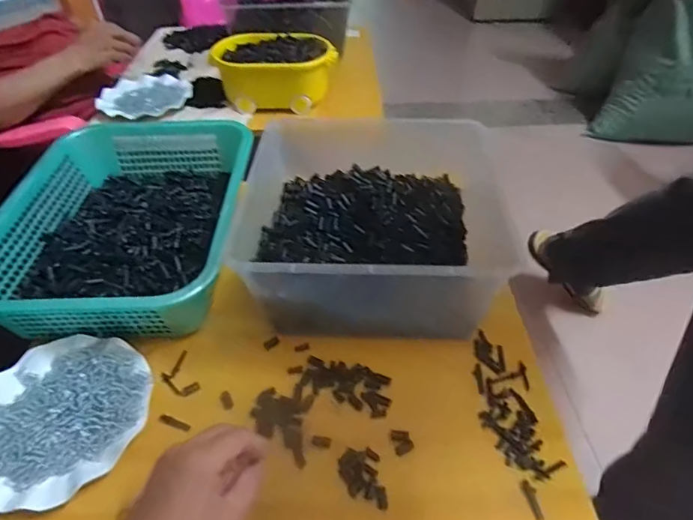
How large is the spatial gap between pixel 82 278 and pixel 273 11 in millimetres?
856

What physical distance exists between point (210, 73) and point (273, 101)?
0.896ft

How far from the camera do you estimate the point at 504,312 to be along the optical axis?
0.589 meters

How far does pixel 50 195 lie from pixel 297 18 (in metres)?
0.798

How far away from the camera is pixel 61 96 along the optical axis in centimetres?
103.9

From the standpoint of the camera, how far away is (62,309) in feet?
1.611

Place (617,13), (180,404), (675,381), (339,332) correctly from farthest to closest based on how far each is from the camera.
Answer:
(617,13) → (675,381) → (339,332) → (180,404)

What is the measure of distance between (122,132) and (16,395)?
44.1 cm

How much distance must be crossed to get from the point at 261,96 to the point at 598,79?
1661 mm

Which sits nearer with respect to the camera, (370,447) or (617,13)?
(370,447)

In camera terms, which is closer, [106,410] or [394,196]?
[106,410]

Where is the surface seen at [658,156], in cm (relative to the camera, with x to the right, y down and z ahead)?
(107.7, -35.9, 163.5)

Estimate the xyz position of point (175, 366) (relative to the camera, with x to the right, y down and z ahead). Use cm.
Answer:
(-19.6, 12.1, 54.2)

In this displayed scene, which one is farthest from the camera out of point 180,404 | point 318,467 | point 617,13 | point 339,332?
point 617,13

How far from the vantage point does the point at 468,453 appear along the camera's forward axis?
0.467 m

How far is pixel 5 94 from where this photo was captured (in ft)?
3.019

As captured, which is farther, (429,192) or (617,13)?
(617,13)

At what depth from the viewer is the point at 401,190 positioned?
67.2 centimetres

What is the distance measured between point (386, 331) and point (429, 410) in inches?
4.93

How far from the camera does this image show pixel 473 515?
0.432 meters

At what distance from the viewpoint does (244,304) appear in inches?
23.36

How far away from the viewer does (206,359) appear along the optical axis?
0.552 meters

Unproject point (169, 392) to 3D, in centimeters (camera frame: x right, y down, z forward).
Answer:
(-18.9, 14.1, 50.6)
